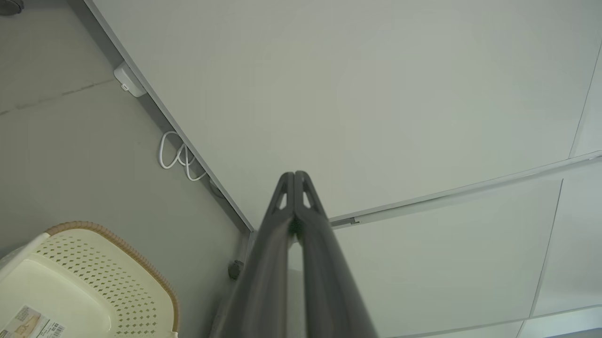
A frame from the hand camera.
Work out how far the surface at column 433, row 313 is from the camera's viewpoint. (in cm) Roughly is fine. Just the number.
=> 130
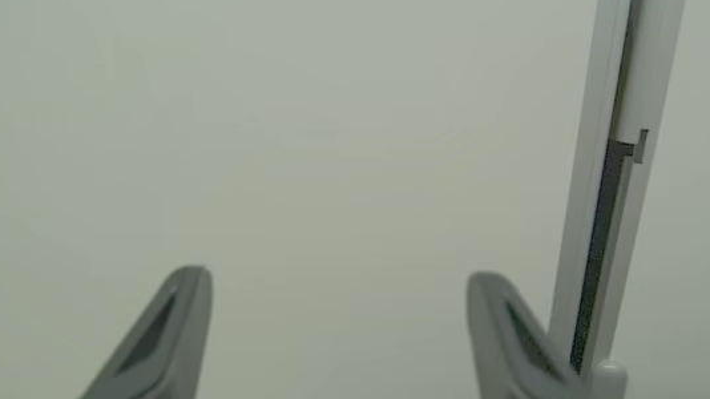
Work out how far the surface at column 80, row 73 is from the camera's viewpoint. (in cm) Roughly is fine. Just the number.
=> 64
